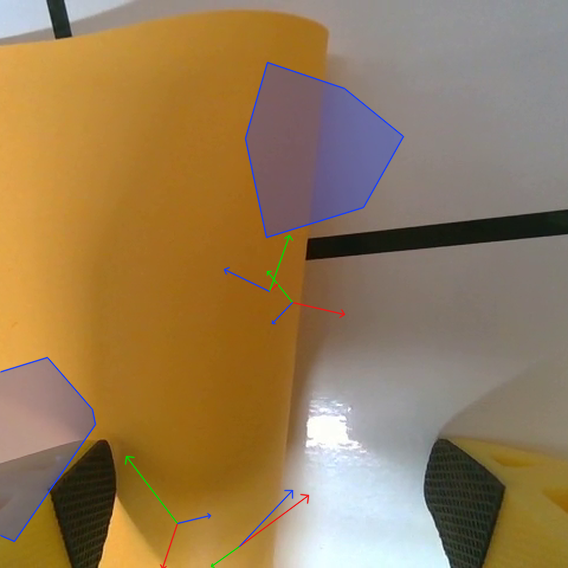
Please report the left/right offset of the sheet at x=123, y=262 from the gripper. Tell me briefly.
3.0 cm left.
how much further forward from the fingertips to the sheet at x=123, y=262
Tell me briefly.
Close to 1.9 cm.
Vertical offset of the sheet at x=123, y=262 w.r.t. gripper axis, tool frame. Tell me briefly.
Move 3.5 cm up.
